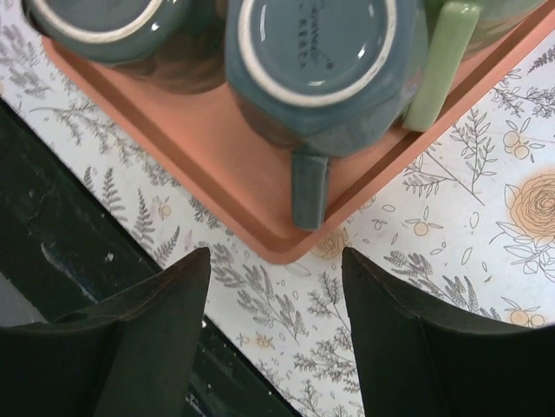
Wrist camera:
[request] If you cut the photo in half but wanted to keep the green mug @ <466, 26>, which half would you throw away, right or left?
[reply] left
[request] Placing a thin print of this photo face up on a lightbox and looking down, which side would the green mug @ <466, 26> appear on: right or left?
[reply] right
